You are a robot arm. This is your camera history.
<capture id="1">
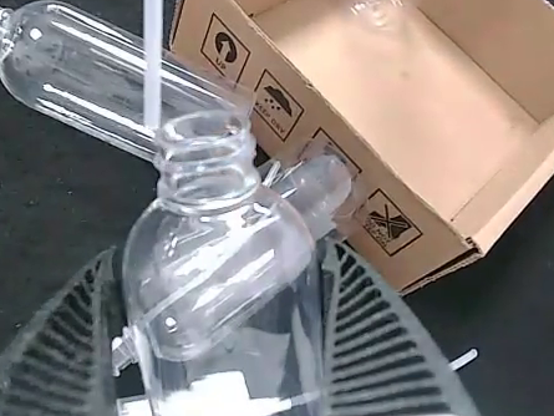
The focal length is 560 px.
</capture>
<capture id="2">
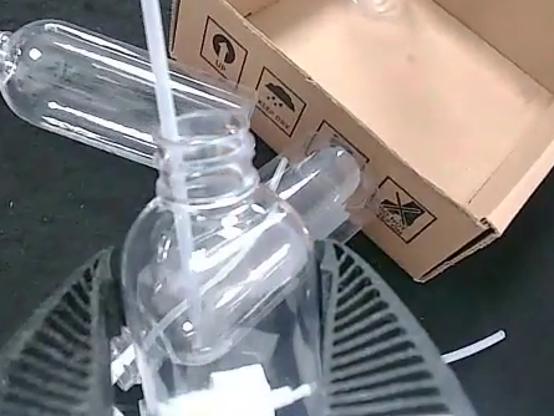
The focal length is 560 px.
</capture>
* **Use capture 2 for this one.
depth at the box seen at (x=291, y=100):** 0.219 m
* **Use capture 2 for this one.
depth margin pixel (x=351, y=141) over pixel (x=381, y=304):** 0.100 m
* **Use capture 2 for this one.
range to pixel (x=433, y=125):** 0.287 m
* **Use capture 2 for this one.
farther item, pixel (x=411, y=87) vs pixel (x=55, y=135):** Pixel (x=411, y=87)
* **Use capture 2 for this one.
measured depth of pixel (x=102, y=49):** 0.204 m
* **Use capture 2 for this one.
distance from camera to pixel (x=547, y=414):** 0.224 m
